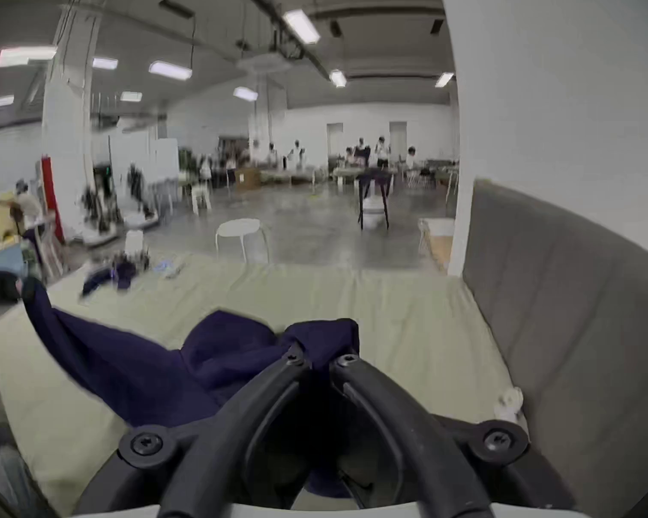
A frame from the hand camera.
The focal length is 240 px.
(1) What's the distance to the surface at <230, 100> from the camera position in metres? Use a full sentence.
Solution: The camera depth at the surface at <230, 100> is 7.19 m.
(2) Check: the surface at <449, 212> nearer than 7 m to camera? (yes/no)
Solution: yes
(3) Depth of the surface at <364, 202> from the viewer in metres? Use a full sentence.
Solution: From the viewpoint of this photo, the surface at <364, 202> is 3.06 m away.
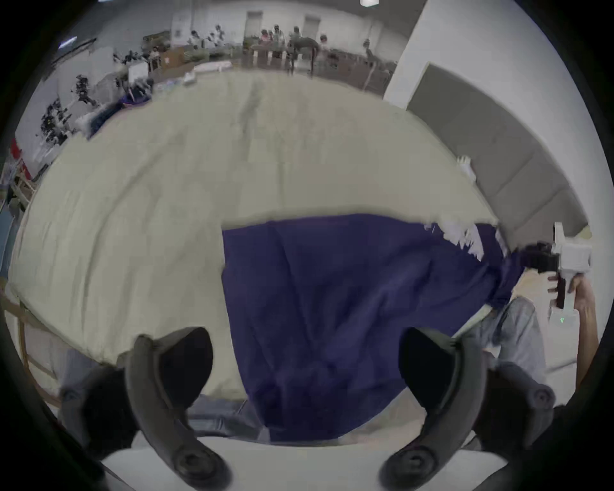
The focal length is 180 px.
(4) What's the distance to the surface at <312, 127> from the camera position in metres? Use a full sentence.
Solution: The camera depth at the surface at <312, 127> is 0.37 m.
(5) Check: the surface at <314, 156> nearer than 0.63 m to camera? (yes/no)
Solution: yes
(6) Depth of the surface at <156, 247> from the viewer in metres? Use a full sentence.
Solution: From the viewpoint of this photo, the surface at <156, 247> is 0.18 m away.
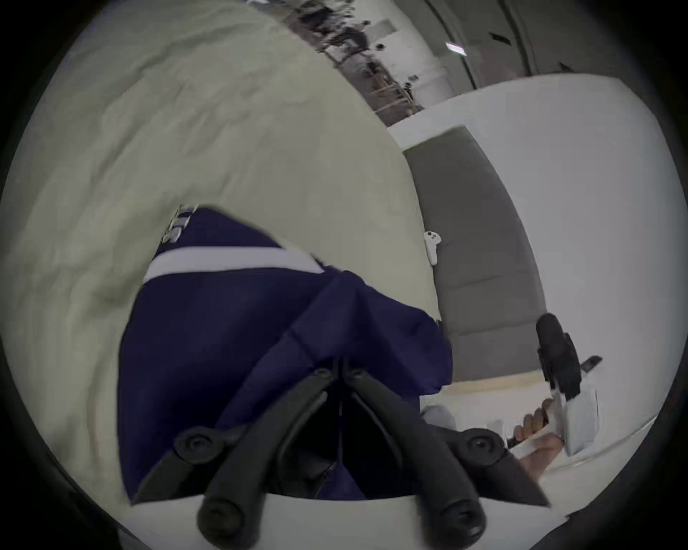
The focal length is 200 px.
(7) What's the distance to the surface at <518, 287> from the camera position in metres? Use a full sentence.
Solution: The camera depth at the surface at <518, 287> is 0.50 m.
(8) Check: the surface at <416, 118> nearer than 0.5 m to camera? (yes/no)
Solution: no
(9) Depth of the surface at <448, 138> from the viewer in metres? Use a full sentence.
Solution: From the viewpoint of this photo, the surface at <448, 138> is 0.79 m away.
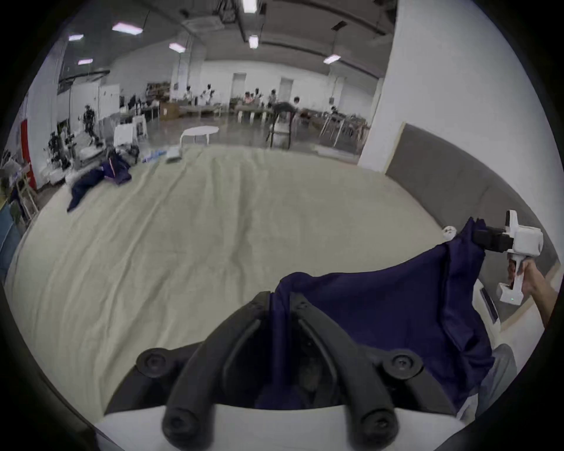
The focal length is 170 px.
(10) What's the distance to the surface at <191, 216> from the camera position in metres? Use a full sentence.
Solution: The camera depth at the surface at <191, 216> is 0.33 m.
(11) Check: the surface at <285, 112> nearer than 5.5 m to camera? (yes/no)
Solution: yes
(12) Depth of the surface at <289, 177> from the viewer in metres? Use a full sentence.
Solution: From the viewpoint of this photo, the surface at <289, 177> is 0.56 m away.
